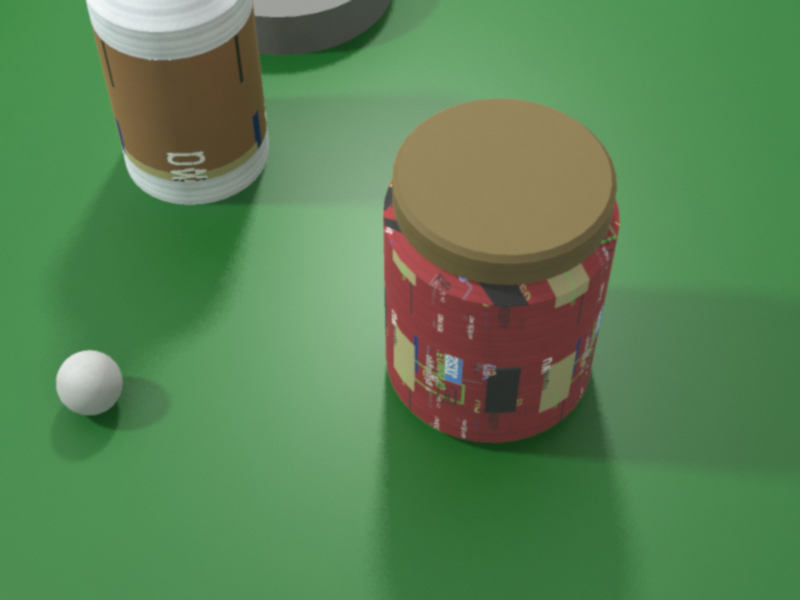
What distance separates the ball seen at <89, 382> from the jar seen at <496, 266>? approx. 6.8 inches
Which is closer: the jar seen at <496, 266>, the ball seen at <89, 382>? the jar
Tell me how far it is between the point at <190, 435> and the point at <481, 409>. approx. 4.6 inches
Estimate depth: the point at <453, 361>. approx. 18.2 inches
Estimate how far from the lens the point at <481, 409> is. approx. 18.9 inches
How far back from the lens is the point at <300, 363>? approx. 20.8 inches
closer one? the point at <119, 85> / the point at <574, 263> the point at <574, 263>
How far is the point at <119, 85> from the point at <38, 591>? approx. 8.1 inches
